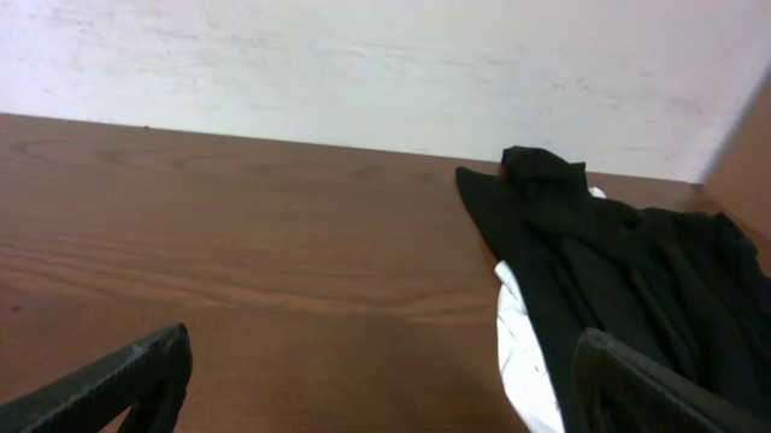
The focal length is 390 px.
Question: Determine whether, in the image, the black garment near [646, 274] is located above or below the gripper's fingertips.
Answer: Above.

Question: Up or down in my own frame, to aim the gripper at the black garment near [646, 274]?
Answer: Down.

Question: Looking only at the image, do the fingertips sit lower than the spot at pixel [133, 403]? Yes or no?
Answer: No.

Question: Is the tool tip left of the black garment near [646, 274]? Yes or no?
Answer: Yes.

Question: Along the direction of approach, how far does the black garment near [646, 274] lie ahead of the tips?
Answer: 0.222m.

